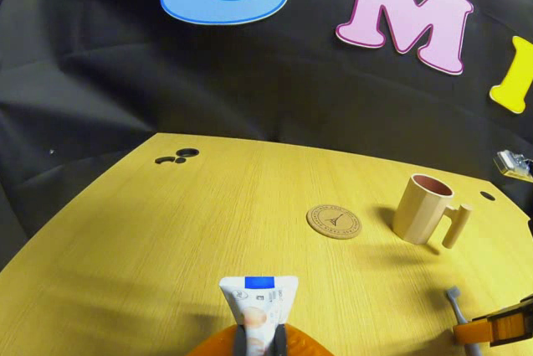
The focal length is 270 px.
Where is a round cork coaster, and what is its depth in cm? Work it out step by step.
Pixel: (329, 218)
Opposite edges: (307, 214), (360, 229)
Span in the image = sqrt((360 - 307)**2 + (229 - 214)**2) = 55 px
True span ~ 9.1 cm
Depth = focal length * true span / span in the image = 270 * 9.1 / 55 = 44.7 cm
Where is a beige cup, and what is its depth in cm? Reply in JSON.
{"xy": [422, 209], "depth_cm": 35.3}
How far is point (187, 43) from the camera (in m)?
0.468
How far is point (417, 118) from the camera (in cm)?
57.0
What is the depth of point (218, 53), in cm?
49.3
